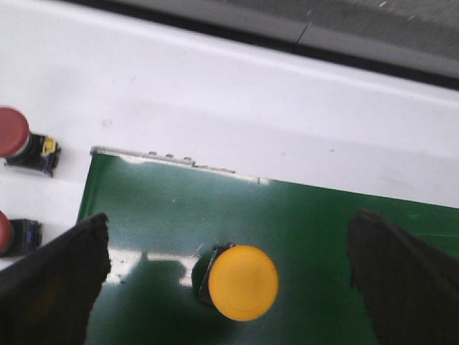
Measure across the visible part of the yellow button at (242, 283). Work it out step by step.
Physical size ≈ 3.5 cm
Endpoints: (209, 283), (278, 283)
Size in the image = 278 − 209 = 69 px
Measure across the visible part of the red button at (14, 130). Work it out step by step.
Physical size ≈ 3.2 cm
Endpoints: (14, 110), (14, 154)
Size in the image = 154 − 110 = 44 px
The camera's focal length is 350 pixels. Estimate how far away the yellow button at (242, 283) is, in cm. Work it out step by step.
Distance from the camera = focal length × physical size / size in the image = 350 × 3.5 / 69 = 17.8 cm
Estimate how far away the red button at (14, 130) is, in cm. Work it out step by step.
Distance from the camera = focal length × physical size / size in the image = 350 × 3.2 / 44 = 25.5 cm
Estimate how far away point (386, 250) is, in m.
0.086
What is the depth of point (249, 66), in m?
0.384
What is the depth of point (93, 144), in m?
0.329
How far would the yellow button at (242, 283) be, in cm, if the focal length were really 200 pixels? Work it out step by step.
Distance from the camera = focal length × physical size / size in the image = 200 × 3.5 / 69 = 10.1 cm
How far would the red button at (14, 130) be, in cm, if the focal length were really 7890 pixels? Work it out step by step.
Distance from the camera = focal length × physical size / size in the image = 7890 × 3.2 / 44 = 573.8 cm
